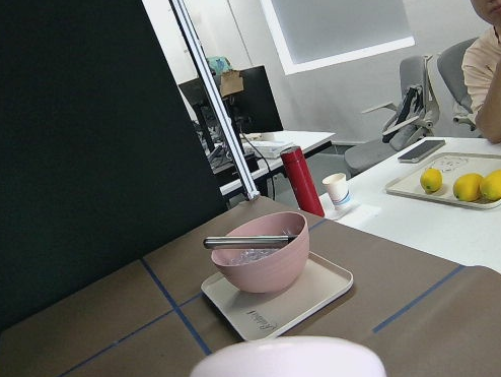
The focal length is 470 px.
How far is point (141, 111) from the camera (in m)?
1.356
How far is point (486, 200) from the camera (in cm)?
111.6
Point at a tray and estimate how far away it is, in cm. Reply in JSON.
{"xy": [261, 317], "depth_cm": 82.0}
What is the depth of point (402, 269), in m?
0.802
